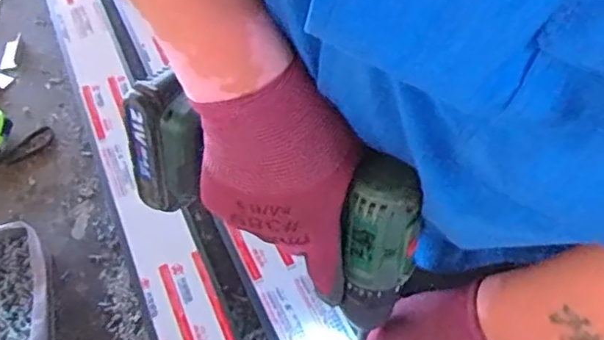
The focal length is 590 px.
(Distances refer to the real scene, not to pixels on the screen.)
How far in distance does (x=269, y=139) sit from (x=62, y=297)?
15.32 inches

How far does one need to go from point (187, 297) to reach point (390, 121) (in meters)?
0.34

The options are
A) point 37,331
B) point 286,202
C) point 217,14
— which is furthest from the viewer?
point 37,331

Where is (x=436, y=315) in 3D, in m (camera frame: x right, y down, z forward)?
(0.095, 0.103, 0.427)

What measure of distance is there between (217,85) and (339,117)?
0.07 m

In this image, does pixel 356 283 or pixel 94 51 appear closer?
pixel 356 283

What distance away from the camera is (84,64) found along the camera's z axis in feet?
2.59

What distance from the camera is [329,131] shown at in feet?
1.15

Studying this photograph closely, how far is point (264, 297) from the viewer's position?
1.887 ft

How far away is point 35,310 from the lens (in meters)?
0.56

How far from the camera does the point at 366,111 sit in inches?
12.73

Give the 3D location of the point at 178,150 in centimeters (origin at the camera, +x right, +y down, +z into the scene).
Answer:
(-9.0, -1.4, 41.9)

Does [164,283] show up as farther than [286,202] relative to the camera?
Yes

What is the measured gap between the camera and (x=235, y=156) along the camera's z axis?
1.140 ft

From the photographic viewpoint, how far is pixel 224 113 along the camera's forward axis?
338 millimetres

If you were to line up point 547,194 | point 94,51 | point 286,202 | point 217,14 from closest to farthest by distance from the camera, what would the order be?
point 547,194
point 217,14
point 286,202
point 94,51

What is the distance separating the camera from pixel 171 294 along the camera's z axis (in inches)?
22.70

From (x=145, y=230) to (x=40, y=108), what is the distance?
290mm

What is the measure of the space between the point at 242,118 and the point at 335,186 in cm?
7.1

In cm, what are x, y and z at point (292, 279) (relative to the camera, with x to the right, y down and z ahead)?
(-0.9, 10.7, 58.1)

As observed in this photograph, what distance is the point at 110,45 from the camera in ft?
2.70

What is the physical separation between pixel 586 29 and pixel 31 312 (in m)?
0.54

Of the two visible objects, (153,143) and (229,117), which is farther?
(153,143)
